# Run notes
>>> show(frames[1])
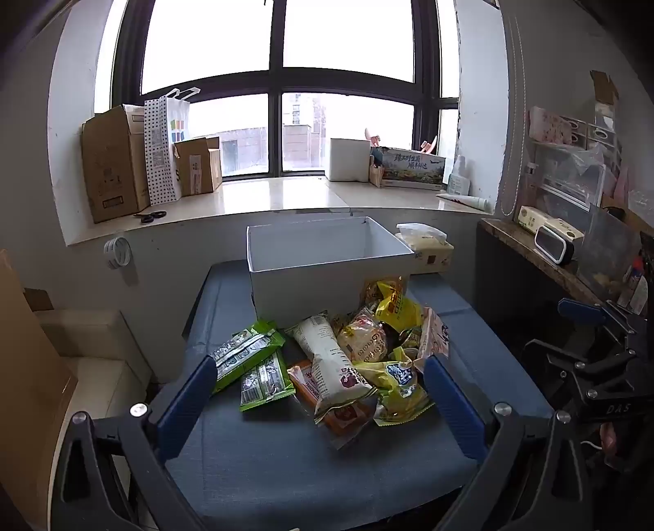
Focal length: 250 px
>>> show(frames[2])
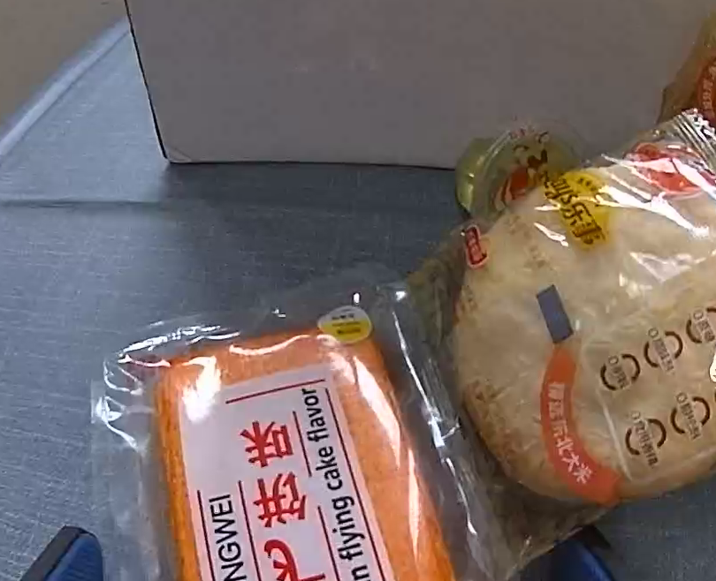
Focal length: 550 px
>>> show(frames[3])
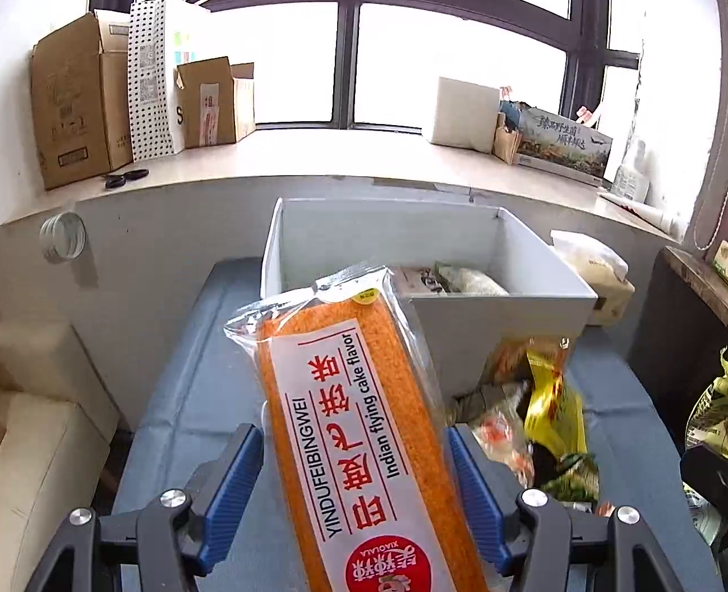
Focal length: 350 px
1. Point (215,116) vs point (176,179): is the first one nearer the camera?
no
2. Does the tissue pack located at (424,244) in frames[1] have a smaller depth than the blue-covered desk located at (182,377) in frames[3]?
no
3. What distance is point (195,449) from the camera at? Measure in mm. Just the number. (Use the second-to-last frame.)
108
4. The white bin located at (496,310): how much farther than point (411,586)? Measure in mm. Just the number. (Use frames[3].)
172
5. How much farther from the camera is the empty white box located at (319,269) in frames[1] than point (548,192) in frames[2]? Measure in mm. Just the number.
272
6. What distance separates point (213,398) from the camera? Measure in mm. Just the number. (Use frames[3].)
289
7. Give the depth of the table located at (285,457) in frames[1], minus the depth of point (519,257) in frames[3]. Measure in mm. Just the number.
-150
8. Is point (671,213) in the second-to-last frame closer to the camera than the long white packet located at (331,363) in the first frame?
yes
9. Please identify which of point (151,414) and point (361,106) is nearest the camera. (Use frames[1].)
point (151,414)
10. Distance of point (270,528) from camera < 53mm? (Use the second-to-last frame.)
no
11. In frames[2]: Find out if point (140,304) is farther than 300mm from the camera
no
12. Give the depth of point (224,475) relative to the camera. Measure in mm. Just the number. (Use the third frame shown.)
81
